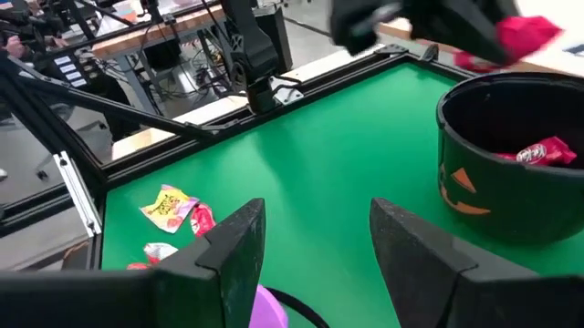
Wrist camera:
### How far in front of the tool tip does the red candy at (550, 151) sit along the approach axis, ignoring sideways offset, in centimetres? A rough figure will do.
23 centimetres

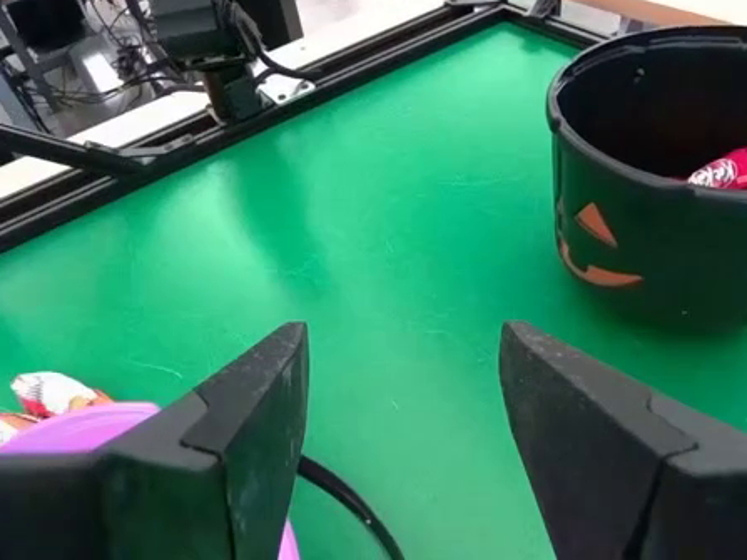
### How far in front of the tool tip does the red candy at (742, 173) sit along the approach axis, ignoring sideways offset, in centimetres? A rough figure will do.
26 centimetres

